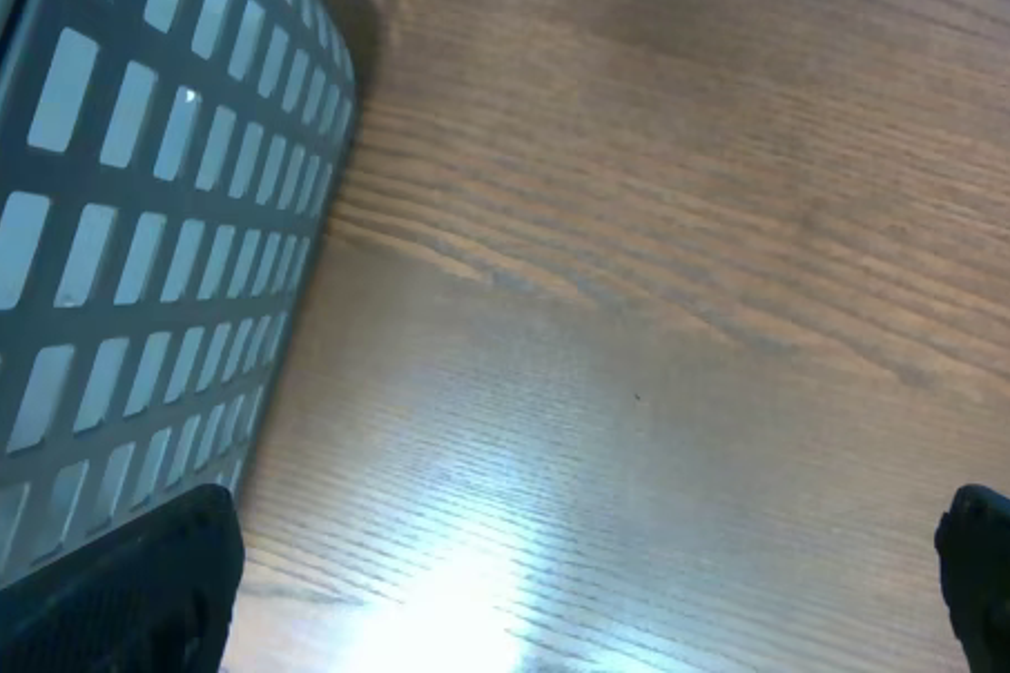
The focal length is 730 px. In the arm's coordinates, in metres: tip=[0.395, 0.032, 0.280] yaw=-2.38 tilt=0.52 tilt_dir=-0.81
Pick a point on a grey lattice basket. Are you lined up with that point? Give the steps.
Grey lattice basket: at (99, 194)
Going straight down, the gripper lands at: (579, 372)
Gap right in the image: about -0.120 m
Gap up in the image: about 0.059 m
Image right, in the arm's axes = (cos(yaw), sin(yaw)) = (cos(-2.38), sin(-2.38)) = (-0.724, -0.690)
Image up, in the arm's axes = (-sin(yaw), cos(yaw)) = (0.690, -0.724)
Move = gap right * image right + gap up * image up = -0.120 * (-0.724, -0.690) + 0.059 * (0.690, -0.724) = (0.128, 0.040) m
New position = tip + move = (0.395, 0.032) + (0.128, 0.040) = (0.523, 0.072) m
Distance to move = sqrt(0.128^2 + 0.040^2) = 0.134 m
Lined up (within 0.02 m)? 0.134 >= 0.02, so no
